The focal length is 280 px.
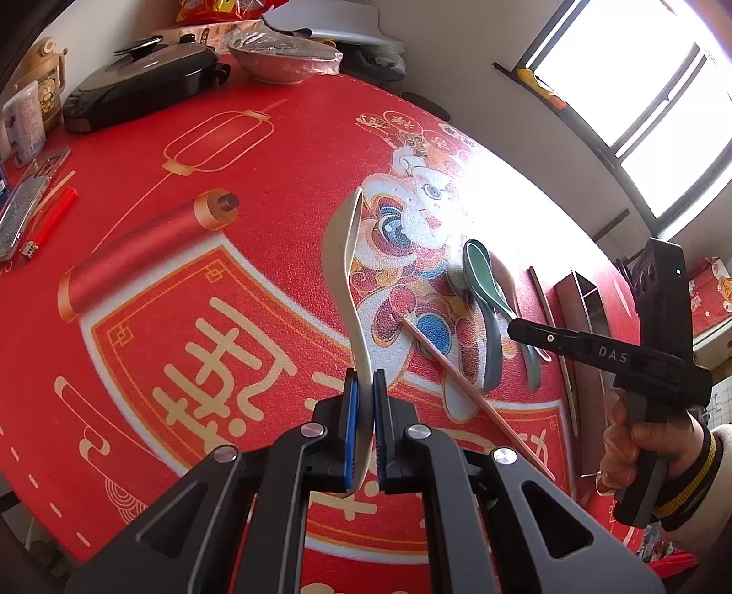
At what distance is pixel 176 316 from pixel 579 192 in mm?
1612

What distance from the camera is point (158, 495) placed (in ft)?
0.326

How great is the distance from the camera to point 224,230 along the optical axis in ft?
0.636

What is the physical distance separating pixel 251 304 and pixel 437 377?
143 mm

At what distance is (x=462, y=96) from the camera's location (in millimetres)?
917

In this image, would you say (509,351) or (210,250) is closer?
(210,250)

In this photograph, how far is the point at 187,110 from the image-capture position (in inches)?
9.70

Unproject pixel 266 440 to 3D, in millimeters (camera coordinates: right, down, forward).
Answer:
(-56, 79, 142)

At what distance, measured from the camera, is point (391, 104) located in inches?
17.10

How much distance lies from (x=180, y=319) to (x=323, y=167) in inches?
8.12

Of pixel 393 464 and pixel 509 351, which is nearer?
pixel 393 464

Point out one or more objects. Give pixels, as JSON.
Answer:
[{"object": "red lighter", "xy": [50, 219]}, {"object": "wrapped bowl", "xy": [284, 55]}, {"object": "white spoon", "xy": [347, 270]}, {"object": "black pan", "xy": [137, 87]}]

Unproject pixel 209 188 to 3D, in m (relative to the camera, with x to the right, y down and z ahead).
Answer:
(-0.135, -0.101, 0.206)

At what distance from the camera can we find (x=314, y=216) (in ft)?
0.761

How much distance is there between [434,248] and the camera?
0.882 feet

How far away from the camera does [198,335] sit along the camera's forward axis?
0.154 m

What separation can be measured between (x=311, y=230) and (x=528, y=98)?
4.119 feet

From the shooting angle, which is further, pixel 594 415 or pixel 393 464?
pixel 594 415
